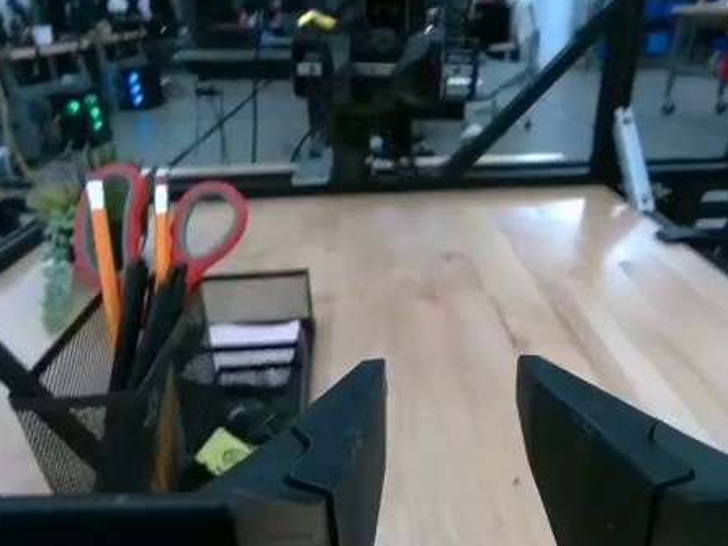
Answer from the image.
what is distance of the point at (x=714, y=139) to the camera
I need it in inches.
Roughly 141 inches from the viewpoint.

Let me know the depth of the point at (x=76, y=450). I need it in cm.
Looks like 23 centimetres.

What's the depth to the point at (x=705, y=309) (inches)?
I'd estimate 17 inches.

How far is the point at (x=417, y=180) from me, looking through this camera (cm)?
Estimated at 73 centimetres.

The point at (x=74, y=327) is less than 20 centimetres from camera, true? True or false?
False

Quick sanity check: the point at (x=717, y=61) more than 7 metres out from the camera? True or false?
False

